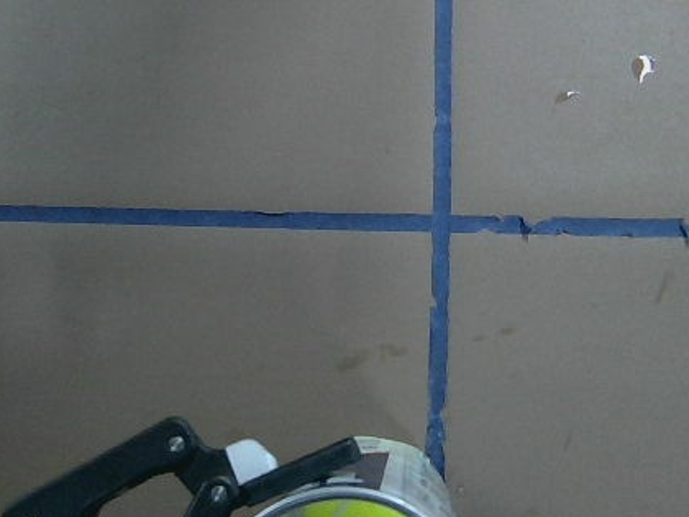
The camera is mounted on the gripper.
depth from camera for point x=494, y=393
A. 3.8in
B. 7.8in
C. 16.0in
C
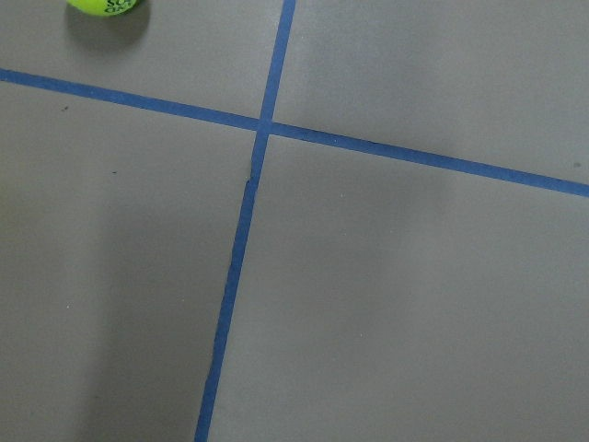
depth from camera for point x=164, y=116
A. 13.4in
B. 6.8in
A
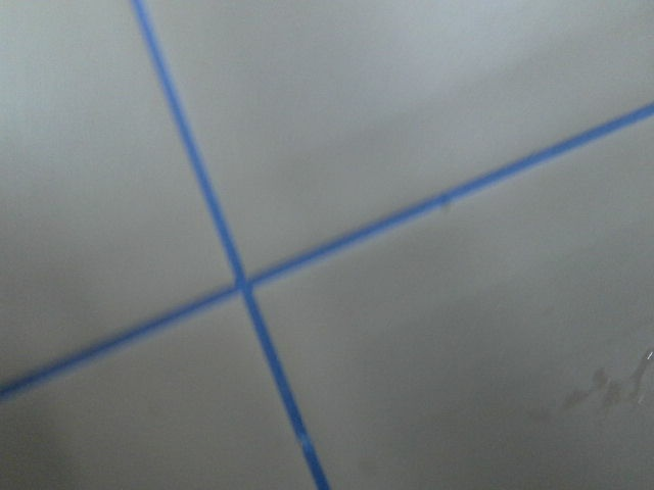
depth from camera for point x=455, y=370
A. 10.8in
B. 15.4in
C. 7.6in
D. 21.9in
B
